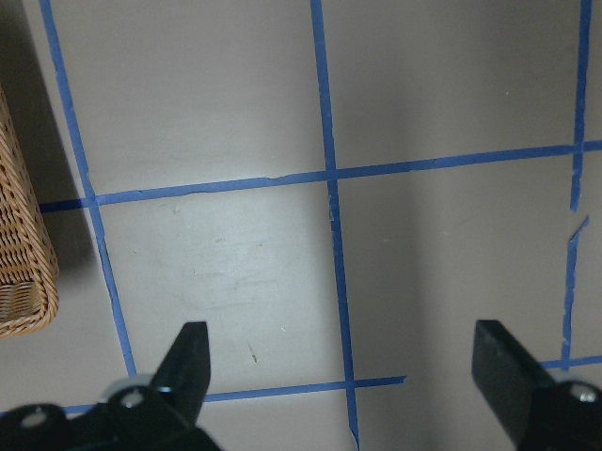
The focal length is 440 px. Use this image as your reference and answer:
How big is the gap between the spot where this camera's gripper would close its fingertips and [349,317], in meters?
0.32

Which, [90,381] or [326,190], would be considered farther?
[90,381]

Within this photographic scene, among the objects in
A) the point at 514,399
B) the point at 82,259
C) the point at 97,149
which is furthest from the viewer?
the point at 82,259

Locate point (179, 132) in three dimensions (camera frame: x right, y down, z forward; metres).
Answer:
(-0.122, -0.086, 0.414)

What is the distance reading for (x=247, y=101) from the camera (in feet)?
1.34

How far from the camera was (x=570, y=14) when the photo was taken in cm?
39.0

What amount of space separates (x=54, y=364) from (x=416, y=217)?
42.0 cm

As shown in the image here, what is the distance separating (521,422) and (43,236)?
432 millimetres

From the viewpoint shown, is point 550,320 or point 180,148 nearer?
point 180,148

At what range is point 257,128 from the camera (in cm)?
41.4

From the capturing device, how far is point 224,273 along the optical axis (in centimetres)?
45.3

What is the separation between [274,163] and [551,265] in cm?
30.3

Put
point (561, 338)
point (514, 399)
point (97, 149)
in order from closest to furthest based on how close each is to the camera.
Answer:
1. point (514, 399)
2. point (97, 149)
3. point (561, 338)

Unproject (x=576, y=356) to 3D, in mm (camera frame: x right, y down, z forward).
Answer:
(294, 146, 483)

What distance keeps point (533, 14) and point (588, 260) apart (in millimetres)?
250

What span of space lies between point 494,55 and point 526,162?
10.5 centimetres

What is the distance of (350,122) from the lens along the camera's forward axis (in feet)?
1.36

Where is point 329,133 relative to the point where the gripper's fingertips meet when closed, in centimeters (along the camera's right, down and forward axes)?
(0.8, -12.4, 25.7)

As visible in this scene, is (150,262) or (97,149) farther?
(150,262)

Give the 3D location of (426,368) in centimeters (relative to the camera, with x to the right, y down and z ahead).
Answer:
(13.0, 16.0, 48.6)

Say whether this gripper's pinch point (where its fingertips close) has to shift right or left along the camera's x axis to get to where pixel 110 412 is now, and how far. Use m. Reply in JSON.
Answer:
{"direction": "left", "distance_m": 0.054}

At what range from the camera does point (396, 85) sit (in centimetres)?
40.5

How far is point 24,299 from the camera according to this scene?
1.374 ft

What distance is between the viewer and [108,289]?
0.46 metres

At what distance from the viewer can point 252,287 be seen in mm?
458

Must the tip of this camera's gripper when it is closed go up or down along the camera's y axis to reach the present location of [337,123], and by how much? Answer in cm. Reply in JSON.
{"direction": "up", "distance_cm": 13.3}

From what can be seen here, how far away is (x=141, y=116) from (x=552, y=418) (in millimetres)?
406
